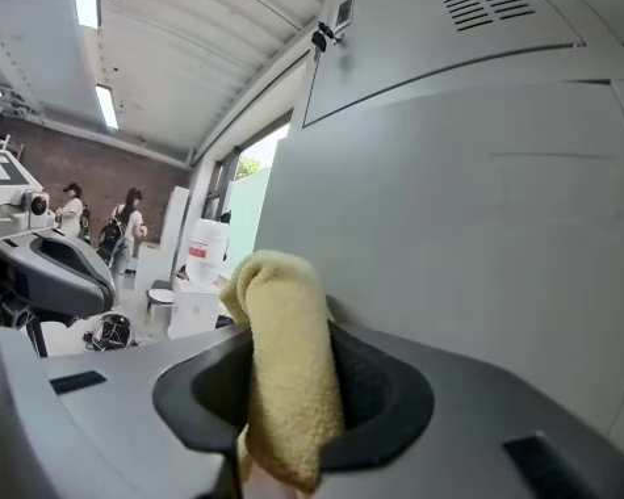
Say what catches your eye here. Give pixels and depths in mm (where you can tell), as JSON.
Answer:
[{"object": "door", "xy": [505, 244]}, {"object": "cloth", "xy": [289, 369], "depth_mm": 70}]

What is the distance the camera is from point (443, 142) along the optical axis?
0.300 feet

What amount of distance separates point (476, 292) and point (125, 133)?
16.996 ft

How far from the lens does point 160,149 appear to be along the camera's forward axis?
320.7cm

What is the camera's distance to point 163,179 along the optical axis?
11.749 feet

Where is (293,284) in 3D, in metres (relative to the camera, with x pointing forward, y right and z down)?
(0.092, -0.008, 0.016)

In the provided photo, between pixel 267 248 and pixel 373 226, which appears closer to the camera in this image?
pixel 373 226

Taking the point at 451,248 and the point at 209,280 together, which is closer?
the point at 451,248

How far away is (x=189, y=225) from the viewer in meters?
3.255

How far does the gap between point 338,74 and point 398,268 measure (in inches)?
8.62

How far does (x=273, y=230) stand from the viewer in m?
0.173

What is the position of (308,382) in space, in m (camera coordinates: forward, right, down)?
(0.070, -0.001, 0.051)

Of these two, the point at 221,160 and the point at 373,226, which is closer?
the point at 373,226

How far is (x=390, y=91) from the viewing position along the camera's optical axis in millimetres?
125

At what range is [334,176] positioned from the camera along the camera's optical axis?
0.141 m

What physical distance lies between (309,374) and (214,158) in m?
4.117

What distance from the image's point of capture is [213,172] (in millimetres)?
3382

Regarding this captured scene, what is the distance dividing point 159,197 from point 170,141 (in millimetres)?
1293
